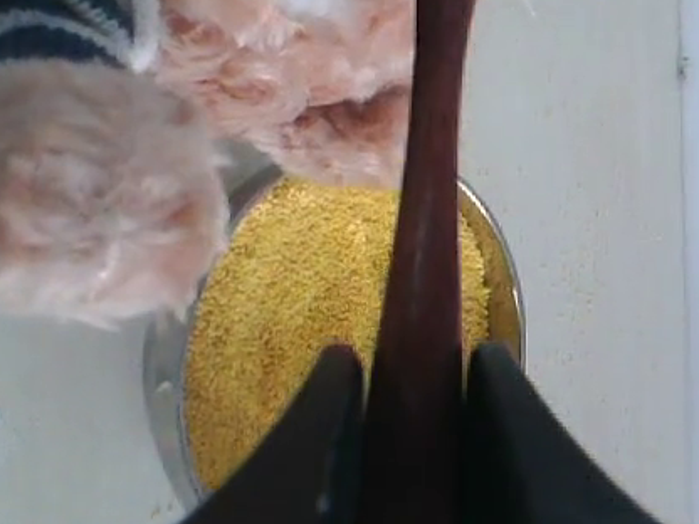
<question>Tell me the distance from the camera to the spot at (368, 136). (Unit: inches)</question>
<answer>Approximately 9 in.</answer>
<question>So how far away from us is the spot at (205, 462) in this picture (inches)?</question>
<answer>Approximately 10 in.</answer>
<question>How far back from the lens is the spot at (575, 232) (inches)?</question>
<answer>Approximately 17 in.</answer>
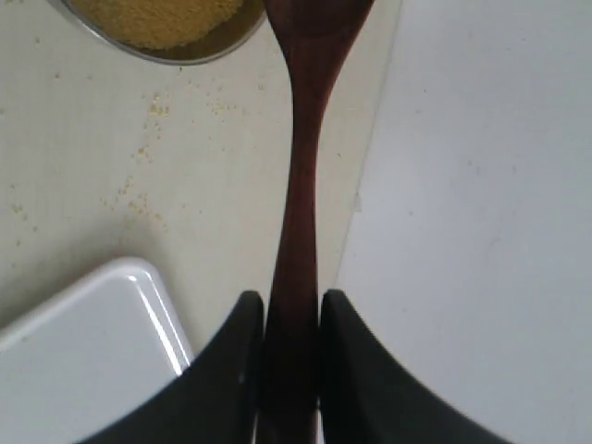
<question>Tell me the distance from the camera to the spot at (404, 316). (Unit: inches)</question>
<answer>Approximately 19 in.</answer>
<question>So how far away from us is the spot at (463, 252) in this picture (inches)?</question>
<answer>Approximately 17 in.</answer>
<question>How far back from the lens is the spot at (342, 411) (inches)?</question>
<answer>Approximately 3 in.</answer>
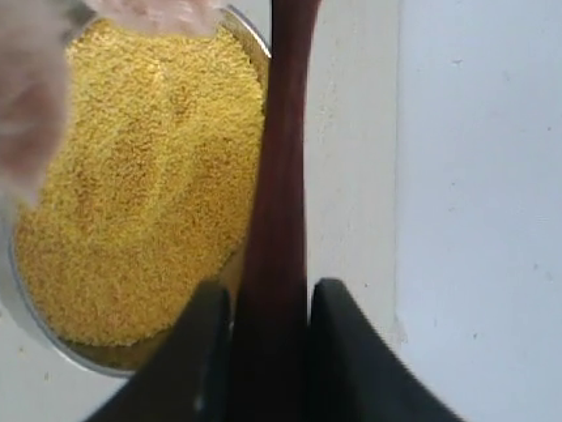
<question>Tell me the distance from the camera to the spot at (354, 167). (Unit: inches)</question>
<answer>Approximately 18 in.</answer>
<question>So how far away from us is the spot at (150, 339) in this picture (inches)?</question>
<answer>Approximately 10 in.</answer>
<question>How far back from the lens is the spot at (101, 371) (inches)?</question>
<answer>Approximately 9 in.</answer>
